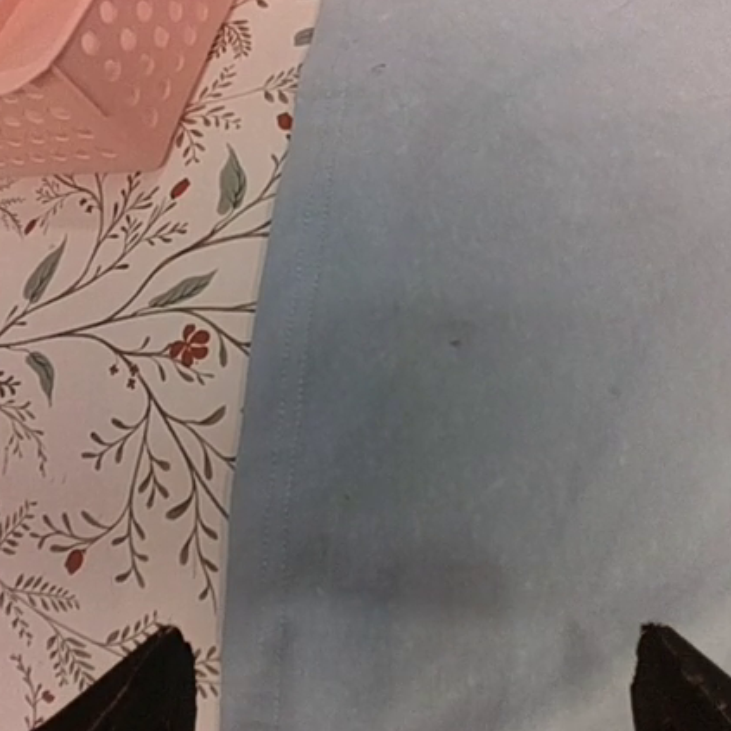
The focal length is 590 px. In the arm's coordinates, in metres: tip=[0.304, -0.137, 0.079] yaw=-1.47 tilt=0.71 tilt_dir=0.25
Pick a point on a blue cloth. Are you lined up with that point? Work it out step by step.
Blue cloth: at (579, 387)
Where the gripper would land if lowered straight down: (447, 601)
Gap right in the image ≈ 0.042 m
Gap up in the image ≈ 0.063 m
Image right, in the arm's axes = (cos(yaw), sin(yaw)) = (cos(-1.47), sin(-1.47)) = (0.101, -0.995)
Image up, in the arm's axes = (-sin(yaw), cos(yaw)) = (0.995, 0.101)
Move = gap right · image right + gap up · image up = 0.042 · (0.101, -0.995) + 0.063 · (0.995, 0.101) = (0.067, -0.035) m
Goal = tip + move = (0.304, -0.137) + (0.067, -0.035) = (0.371, -0.172) m
Distance to move = √(0.067² + (-0.035)²) = 0.076 m
Lined up (within 0.02 m)? 0.076 ≥ 0.02, so no
